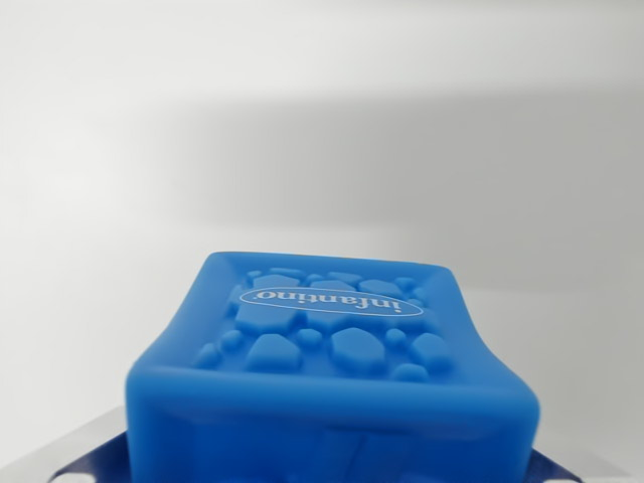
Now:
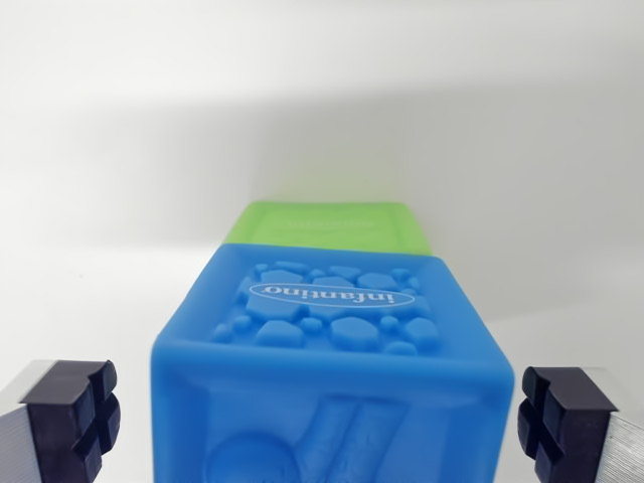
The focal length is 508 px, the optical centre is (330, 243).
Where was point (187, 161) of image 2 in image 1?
out of view
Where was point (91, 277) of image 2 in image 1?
out of view
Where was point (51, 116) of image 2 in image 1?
out of view
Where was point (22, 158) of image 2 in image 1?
out of view
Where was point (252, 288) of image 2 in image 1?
moved
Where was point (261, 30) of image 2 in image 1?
out of view
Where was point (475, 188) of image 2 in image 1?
out of view
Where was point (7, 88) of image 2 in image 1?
out of view
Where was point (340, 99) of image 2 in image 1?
out of view
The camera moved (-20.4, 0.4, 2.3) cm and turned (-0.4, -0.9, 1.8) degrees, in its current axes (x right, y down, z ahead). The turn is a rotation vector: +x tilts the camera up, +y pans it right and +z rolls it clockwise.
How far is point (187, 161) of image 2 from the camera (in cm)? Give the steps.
Same point in image 1: out of view, so can't triangulate
Depth by eye ≈ 17.1 cm
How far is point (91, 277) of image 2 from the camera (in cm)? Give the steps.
Same point in image 1: out of view, so can't triangulate
Depth by eye ≈ 18.3 cm
